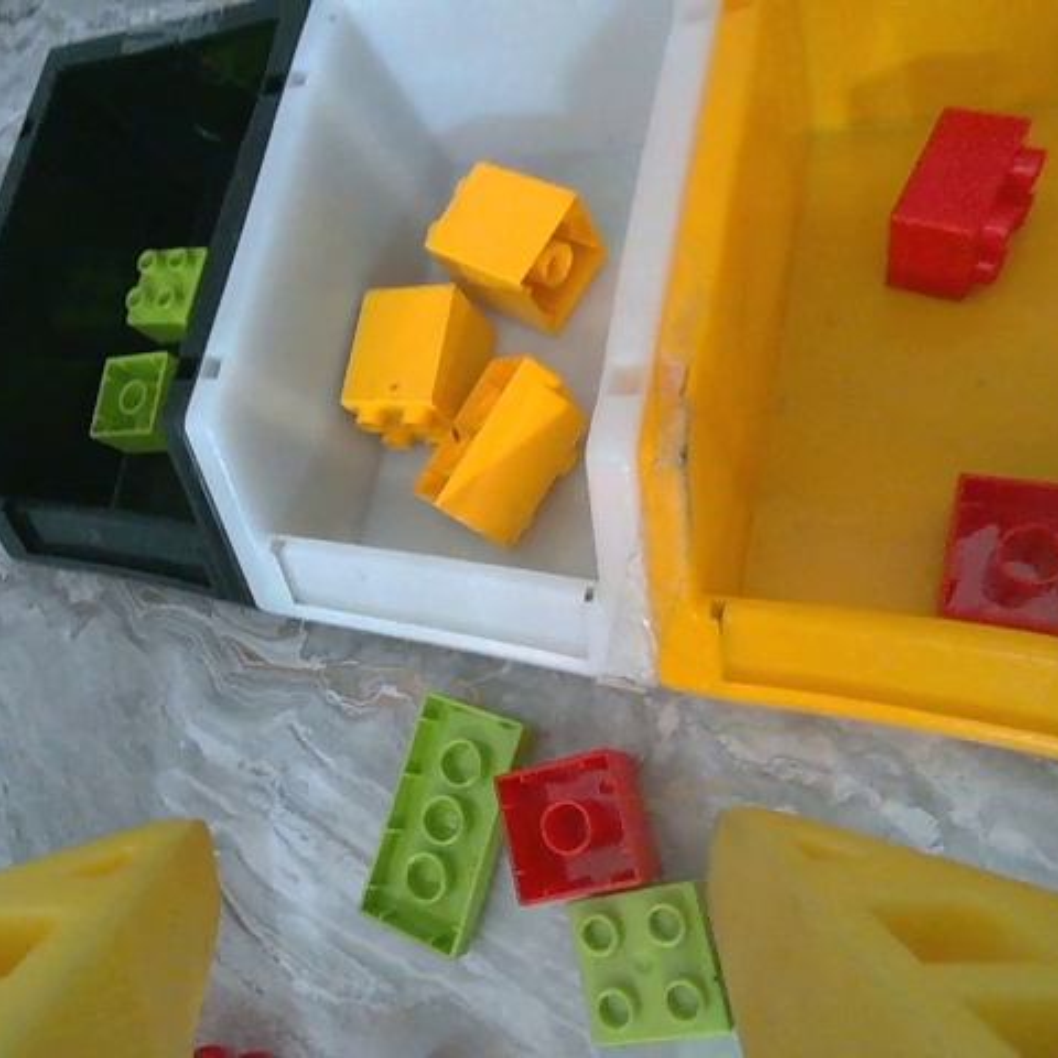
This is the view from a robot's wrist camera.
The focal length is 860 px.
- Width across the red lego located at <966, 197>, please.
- 2.6 centimetres
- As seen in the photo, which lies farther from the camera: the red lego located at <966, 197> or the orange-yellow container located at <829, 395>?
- The orange-yellow container
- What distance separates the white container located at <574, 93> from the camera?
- 25.8 centimetres
